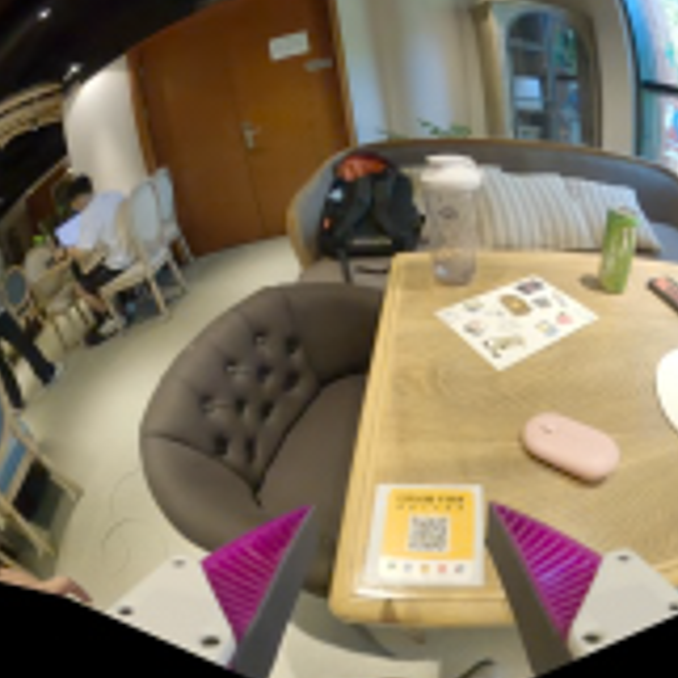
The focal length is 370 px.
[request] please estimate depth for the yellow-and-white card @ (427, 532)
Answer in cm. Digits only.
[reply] 28.5
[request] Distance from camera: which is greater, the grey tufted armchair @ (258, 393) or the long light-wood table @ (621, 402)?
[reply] grey tufted armchair
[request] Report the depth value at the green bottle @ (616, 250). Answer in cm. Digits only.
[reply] 46.5
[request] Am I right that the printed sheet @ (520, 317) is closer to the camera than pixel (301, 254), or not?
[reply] Yes.
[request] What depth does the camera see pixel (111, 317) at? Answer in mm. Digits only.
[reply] 2528
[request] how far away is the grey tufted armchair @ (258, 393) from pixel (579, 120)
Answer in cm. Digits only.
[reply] 311.2
